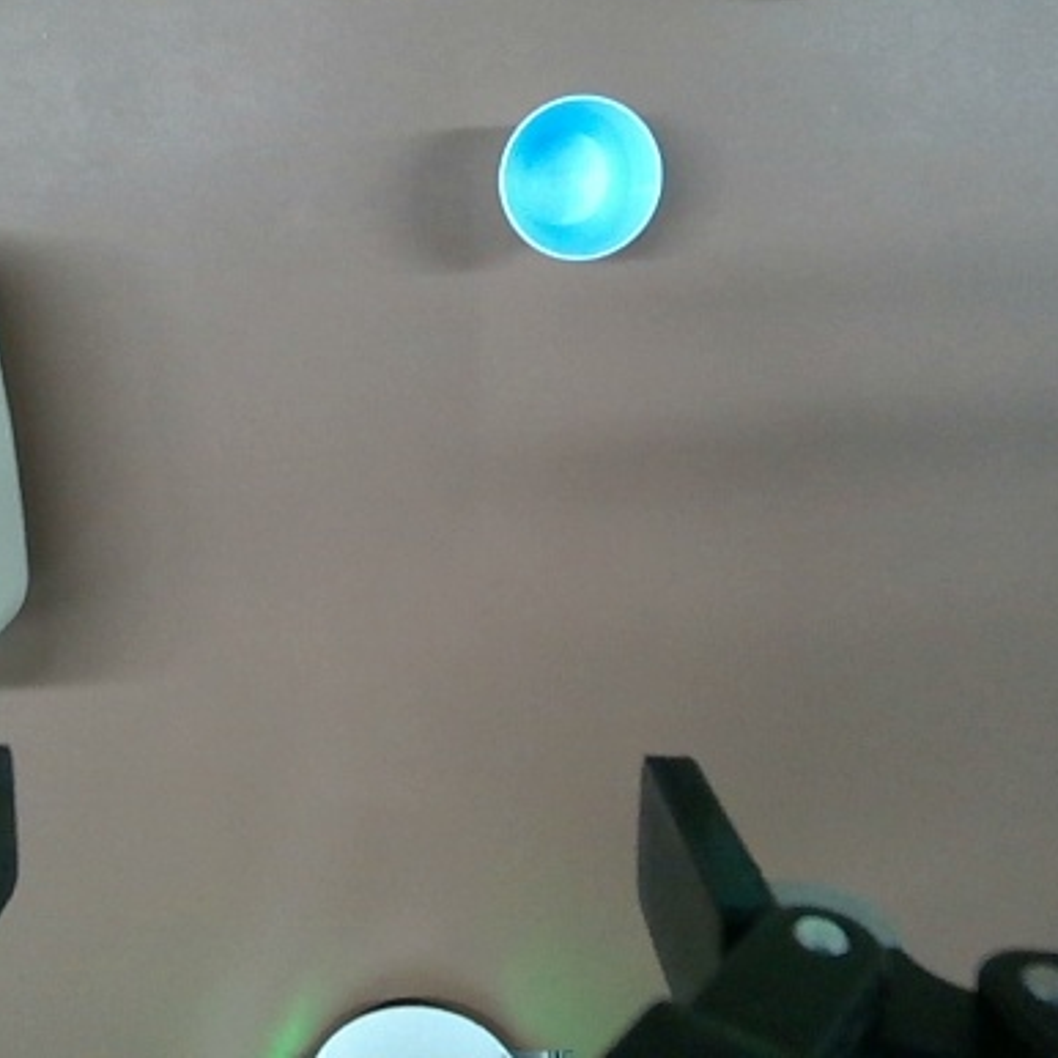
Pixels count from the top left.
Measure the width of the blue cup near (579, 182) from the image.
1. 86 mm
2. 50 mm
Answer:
1
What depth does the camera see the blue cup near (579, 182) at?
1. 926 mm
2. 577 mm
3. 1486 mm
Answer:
2
